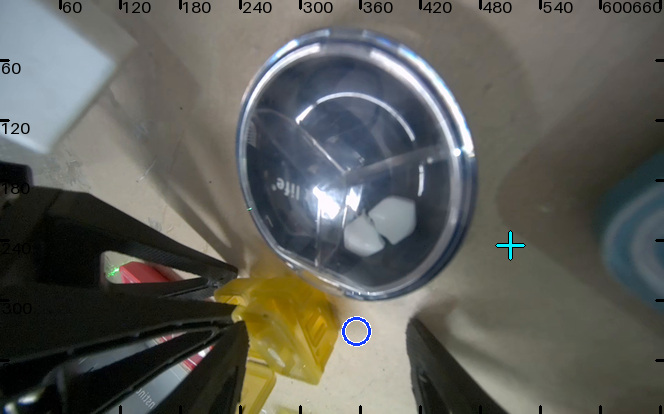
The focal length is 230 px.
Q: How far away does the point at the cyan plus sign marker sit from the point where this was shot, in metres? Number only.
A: 0.061
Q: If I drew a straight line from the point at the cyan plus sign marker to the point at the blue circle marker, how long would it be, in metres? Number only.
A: 0.068
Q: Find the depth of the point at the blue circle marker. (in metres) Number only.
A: 0.102
